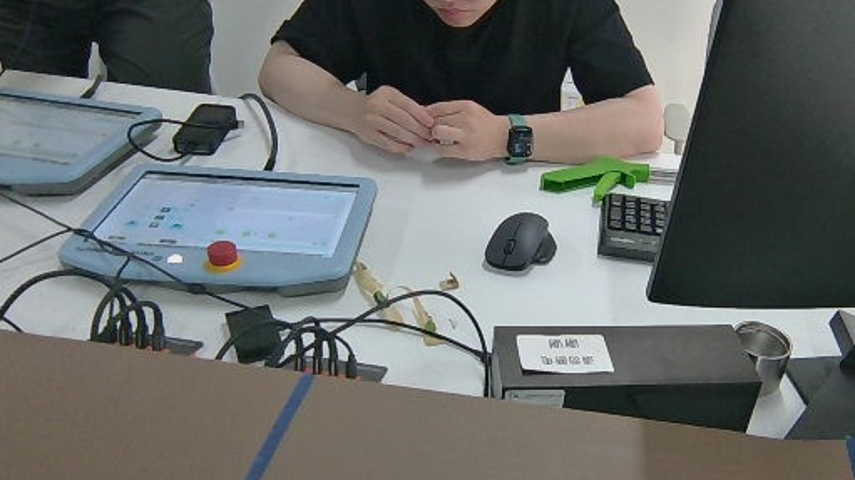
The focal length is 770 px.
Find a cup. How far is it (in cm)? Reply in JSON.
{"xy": [763, 342], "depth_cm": 76.2}
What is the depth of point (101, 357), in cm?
56.6
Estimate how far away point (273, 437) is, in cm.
51.8
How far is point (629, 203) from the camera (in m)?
1.017
